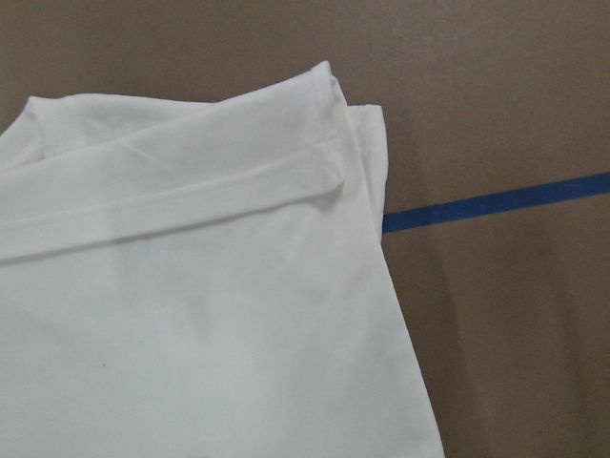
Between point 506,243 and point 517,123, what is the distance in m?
0.061

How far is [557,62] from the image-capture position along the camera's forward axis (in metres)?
0.223

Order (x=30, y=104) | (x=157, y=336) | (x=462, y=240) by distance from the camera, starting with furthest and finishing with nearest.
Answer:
(x=30, y=104), (x=157, y=336), (x=462, y=240)

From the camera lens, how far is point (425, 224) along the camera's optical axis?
0.752 feet

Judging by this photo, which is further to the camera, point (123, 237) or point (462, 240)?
point (123, 237)

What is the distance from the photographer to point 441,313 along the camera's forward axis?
0.225m

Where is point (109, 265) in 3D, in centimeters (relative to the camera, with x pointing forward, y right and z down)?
(25.6, -11.4, 2.2)

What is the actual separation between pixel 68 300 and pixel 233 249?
0.106 metres

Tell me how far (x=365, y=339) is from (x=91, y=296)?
0.159 m

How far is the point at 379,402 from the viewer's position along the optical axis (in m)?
0.224

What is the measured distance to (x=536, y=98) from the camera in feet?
0.733

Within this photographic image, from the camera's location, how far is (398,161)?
23.3 centimetres

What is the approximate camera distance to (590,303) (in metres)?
0.213

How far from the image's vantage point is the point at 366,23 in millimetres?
241

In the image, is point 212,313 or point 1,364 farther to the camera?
point 1,364

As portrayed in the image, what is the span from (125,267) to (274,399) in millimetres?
113

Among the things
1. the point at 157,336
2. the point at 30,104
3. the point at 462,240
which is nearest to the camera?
the point at 462,240

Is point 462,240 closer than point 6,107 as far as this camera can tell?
Yes

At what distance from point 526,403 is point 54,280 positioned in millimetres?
267

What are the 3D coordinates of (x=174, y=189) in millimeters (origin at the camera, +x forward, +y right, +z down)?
(251, -75, -22)

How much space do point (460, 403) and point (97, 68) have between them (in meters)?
0.279

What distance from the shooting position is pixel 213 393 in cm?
24.0

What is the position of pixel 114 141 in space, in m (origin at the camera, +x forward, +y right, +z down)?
(0.261, -0.113, -0.051)
